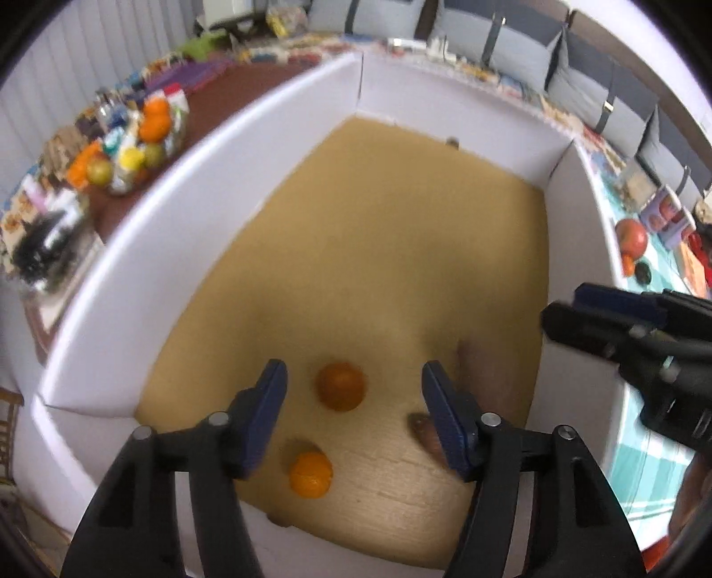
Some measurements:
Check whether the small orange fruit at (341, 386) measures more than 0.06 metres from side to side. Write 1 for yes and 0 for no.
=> 0
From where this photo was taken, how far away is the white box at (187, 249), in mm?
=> 174 millimetres
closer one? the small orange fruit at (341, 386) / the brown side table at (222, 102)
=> The small orange fruit
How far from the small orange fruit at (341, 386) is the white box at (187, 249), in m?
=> 0.146 metres
